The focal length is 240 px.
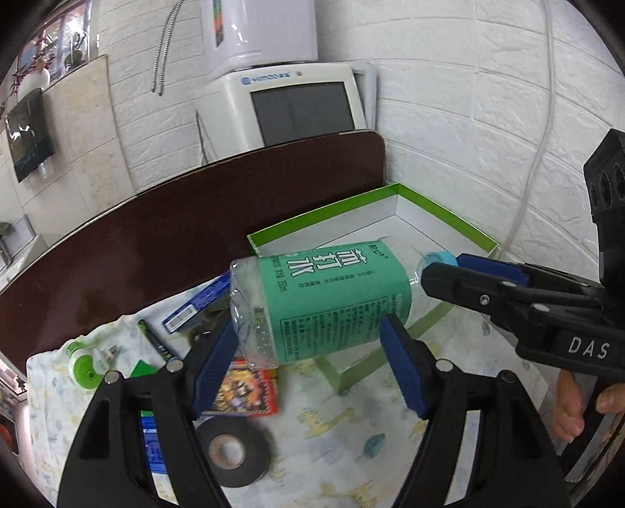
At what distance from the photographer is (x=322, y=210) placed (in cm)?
34.1

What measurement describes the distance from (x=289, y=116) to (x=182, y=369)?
0.333 meters

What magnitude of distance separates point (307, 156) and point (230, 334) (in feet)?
0.854

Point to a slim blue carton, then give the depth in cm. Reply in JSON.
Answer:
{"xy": [195, 305], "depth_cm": 24.7}

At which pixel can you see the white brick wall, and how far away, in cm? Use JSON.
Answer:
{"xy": [469, 117], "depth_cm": 22.6}

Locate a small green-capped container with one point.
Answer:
(84,365)

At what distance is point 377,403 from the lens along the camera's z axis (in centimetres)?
19.8

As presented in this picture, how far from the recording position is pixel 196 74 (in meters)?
0.511

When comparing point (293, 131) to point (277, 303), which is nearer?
point (277, 303)

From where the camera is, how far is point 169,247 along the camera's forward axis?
258 mm

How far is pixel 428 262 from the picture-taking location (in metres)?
0.129

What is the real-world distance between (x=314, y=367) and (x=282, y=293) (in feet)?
0.552

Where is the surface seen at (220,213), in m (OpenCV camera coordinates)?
(-0.114, -0.051, 0.275)

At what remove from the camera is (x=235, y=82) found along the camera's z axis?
24.4 centimetres

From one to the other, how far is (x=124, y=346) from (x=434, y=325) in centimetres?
42.3

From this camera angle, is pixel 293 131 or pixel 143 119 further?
pixel 143 119

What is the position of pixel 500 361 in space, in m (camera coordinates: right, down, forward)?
(0.226, 0.128, 0.201)

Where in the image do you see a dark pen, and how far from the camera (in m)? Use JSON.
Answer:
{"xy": [156, 340], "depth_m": 0.245}

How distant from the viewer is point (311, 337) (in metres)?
0.105

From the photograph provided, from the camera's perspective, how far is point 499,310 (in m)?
0.073

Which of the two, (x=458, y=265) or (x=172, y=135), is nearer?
(x=458, y=265)
